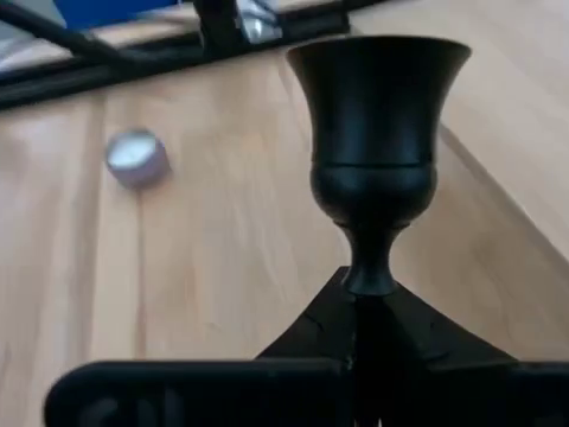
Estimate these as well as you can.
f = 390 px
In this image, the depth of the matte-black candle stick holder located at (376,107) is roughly 0.079 m.
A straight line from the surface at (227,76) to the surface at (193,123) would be 0.099 m long.
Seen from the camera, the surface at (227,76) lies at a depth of 0.540 m.
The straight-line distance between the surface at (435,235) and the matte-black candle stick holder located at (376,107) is 0.301 m.
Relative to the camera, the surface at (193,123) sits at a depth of 0.490 m.
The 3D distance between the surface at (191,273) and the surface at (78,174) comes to 0.206 m.
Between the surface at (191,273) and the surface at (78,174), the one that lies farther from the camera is the surface at (78,174).
